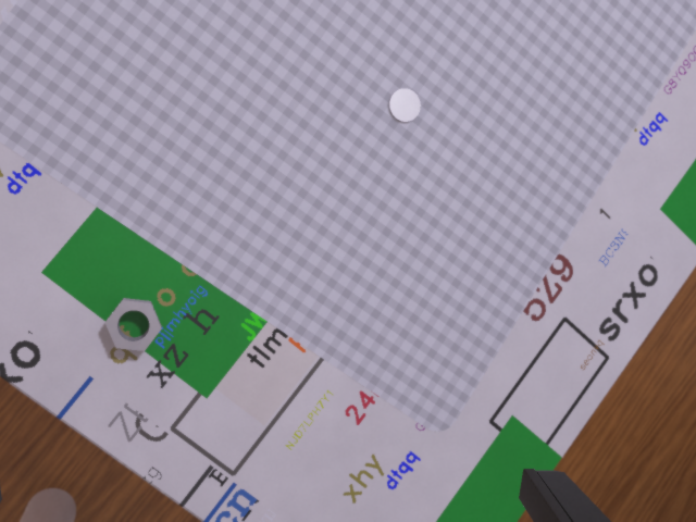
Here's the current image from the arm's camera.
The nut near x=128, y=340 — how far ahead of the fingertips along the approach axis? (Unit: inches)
The nut near x=128, y=340: 9.7in.

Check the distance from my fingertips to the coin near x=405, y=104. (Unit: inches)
About 14.4in straight-line.

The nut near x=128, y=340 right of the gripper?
No

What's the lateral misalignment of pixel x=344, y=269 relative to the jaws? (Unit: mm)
For pixel x=344, y=269: 62mm right.

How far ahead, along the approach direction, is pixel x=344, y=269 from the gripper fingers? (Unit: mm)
Around 302mm forward.

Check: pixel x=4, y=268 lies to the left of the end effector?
Yes

